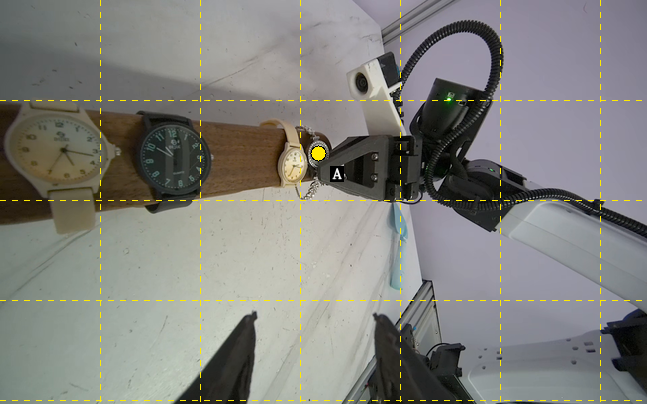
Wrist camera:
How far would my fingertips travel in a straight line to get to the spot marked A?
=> 168 mm
